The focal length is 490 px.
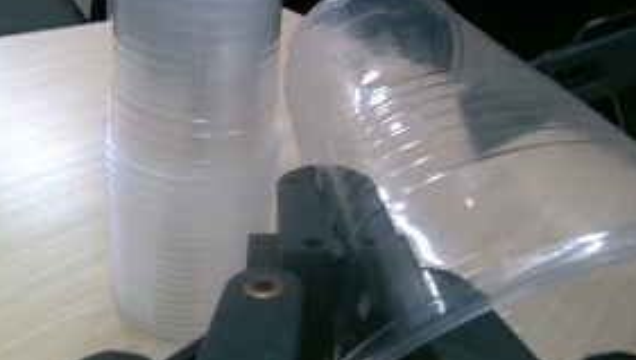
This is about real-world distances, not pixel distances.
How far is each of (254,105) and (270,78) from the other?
0.040ft

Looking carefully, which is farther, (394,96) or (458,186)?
(394,96)

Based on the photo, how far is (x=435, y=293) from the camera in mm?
70

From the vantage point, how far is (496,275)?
6.8 centimetres

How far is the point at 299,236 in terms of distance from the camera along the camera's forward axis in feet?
0.276

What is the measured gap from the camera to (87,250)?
0.248m

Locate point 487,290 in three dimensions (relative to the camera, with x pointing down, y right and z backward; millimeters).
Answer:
(15, 22, -67)

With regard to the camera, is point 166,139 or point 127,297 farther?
point 127,297

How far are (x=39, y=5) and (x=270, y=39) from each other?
1.233m

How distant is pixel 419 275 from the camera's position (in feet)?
0.240

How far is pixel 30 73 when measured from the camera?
1.283 feet

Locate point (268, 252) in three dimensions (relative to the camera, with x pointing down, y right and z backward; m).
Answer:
(0.013, -0.009, -0.089)

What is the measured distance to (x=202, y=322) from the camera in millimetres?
212

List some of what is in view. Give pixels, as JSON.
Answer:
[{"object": "clear plastic cup", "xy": [494, 186]}]

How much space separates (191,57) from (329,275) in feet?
0.312

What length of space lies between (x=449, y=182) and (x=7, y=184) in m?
0.283

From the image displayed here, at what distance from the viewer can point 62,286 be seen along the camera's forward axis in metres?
0.227

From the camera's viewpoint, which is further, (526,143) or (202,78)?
(202,78)
